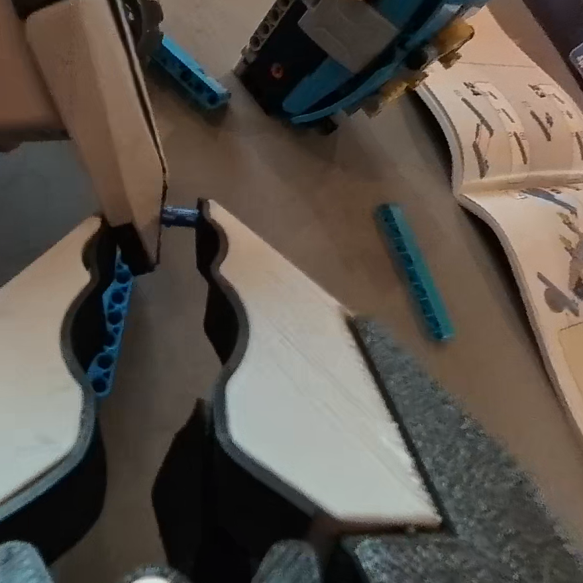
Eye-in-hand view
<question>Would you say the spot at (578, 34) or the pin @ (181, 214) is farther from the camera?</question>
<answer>spot at (578, 34)</answer>
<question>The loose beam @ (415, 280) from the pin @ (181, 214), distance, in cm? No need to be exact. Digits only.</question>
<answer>17</answer>
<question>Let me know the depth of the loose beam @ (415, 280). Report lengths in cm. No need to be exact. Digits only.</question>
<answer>28</answer>
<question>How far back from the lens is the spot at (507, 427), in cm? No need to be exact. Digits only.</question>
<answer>28</answer>
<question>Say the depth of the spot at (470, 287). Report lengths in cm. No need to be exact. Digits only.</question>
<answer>31</answer>
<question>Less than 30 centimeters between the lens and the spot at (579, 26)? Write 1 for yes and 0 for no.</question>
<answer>0</answer>
